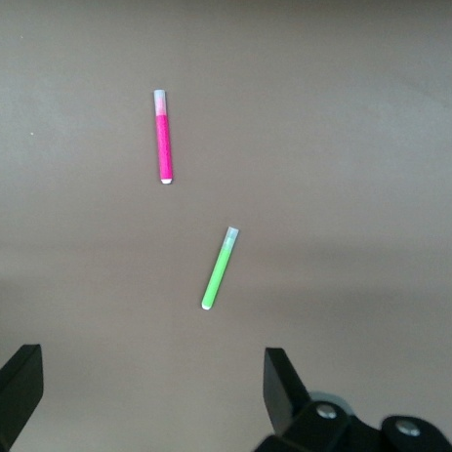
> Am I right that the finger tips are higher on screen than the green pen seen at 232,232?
no
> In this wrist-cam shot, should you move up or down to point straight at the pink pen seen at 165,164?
up
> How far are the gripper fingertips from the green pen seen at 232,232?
41.2 centimeters
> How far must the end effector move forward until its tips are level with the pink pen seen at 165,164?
39.6 centimeters
